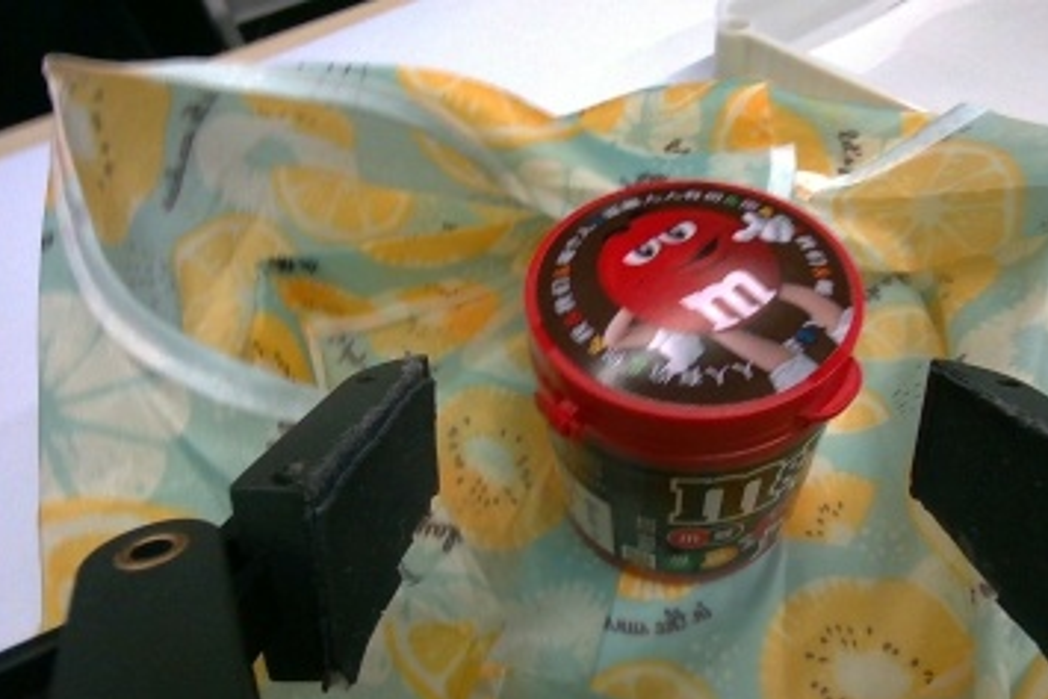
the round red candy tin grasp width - 5.7 cm
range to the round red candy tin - 11.8 cm
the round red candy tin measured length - 8.9 cm
